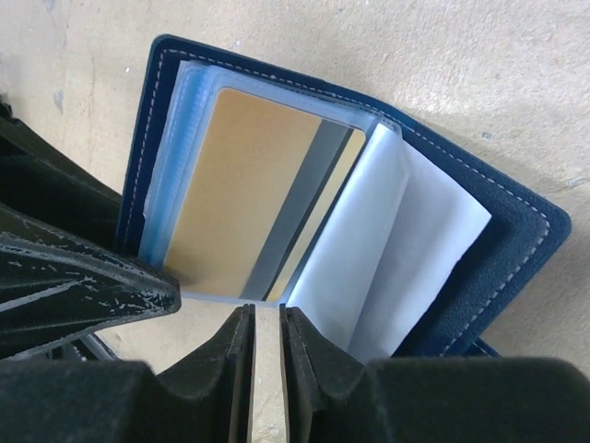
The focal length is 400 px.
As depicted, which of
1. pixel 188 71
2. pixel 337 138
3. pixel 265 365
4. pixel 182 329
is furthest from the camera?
pixel 182 329

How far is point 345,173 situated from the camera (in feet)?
0.461

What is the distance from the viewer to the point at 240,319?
0.122 meters

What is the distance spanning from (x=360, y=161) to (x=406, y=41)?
0.146 feet

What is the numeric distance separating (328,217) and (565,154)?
74mm

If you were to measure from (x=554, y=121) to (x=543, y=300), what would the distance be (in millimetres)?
55

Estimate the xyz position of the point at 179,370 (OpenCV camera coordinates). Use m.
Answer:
(-0.024, 0.031, 0.082)

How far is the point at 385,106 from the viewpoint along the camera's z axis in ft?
0.462

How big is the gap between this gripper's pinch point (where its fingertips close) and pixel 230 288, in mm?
20

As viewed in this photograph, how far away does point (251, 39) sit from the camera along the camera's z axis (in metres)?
0.179

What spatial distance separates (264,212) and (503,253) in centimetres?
7.6

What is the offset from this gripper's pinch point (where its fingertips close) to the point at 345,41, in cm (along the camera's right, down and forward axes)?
(2.9, -9.6, 0.6)

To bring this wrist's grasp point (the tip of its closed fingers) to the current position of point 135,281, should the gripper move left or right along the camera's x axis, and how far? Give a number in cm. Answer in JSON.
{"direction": "left", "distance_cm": 4.5}

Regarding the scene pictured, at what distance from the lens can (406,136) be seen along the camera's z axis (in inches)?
5.41

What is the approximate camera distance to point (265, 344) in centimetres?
20.6

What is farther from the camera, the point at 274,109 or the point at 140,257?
the point at 140,257

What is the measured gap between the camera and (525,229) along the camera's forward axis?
11.7cm

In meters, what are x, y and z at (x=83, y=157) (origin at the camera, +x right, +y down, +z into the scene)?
(-0.157, -0.047, 0.287)

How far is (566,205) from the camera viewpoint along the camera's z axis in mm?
121

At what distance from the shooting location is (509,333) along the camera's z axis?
13.6 cm

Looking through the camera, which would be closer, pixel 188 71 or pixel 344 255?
pixel 188 71

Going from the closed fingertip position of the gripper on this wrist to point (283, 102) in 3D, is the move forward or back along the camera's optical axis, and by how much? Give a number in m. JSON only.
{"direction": "back", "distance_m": 0.026}

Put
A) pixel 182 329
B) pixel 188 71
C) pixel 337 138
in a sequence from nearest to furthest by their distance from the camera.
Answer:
pixel 188 71 < pixel 337 138 < pixel 182 329

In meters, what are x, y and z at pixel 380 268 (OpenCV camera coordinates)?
(0.031, 0.017, 0.148)

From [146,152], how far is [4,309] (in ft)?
0.221

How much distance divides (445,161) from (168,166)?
89 mm
